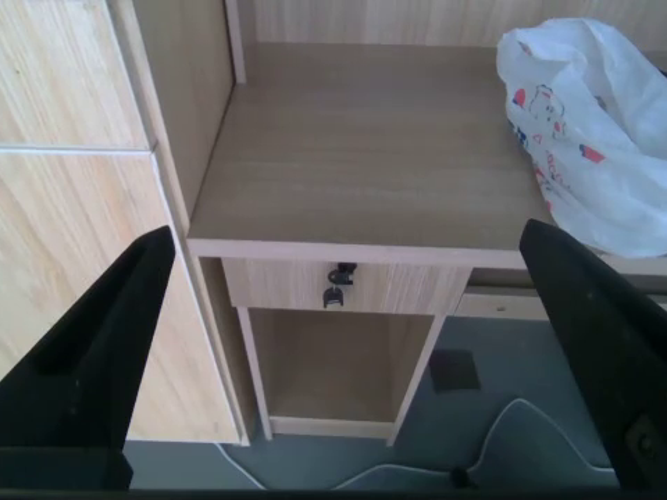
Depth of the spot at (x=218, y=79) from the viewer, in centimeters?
Approximately 58.7 cm.
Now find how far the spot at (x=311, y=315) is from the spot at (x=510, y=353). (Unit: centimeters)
Close to 51.8 cm.
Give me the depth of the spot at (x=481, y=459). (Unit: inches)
That's 40.3 in.
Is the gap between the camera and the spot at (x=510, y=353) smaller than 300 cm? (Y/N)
Y
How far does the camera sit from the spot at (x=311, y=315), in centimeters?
That's 107.7 cm.
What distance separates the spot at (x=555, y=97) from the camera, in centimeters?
48.8 cm or so.
